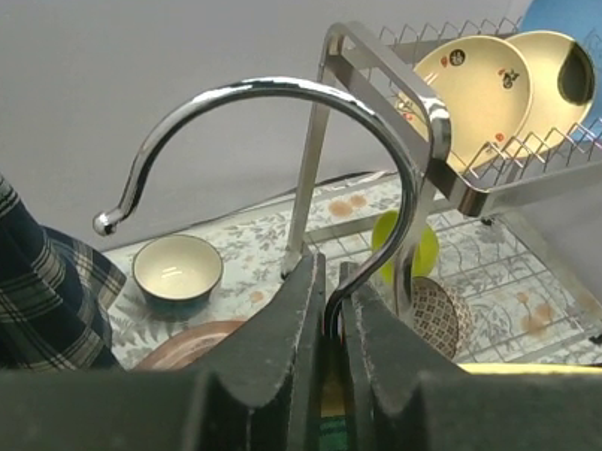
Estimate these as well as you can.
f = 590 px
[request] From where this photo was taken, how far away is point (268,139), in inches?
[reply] 35.8 inches
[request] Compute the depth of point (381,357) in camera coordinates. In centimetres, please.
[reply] 8.4 centimetres
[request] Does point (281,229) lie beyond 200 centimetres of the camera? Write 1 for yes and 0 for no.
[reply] 0
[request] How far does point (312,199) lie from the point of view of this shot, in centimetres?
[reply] 101.1 centimetres
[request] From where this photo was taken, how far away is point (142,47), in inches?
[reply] 28.2 inches
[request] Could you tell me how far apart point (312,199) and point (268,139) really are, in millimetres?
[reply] 152 millimetres
